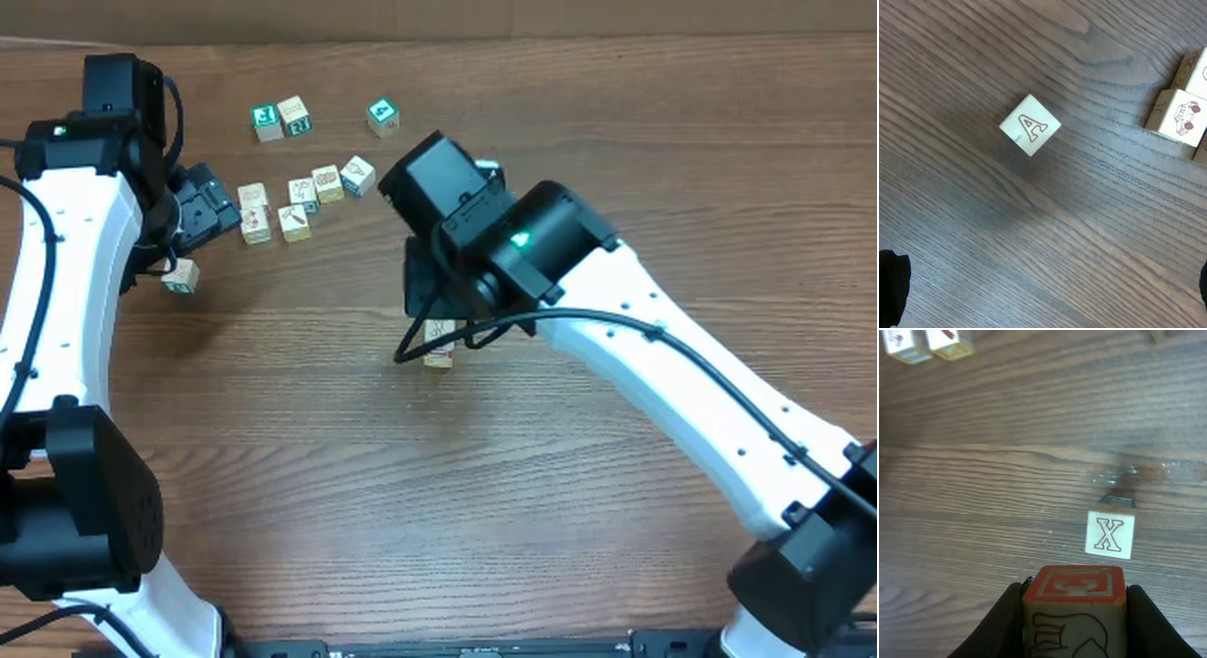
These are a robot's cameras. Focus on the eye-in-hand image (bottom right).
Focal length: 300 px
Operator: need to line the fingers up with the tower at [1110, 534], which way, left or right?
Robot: right
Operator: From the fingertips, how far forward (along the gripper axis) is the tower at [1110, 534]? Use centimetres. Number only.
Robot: 9.1
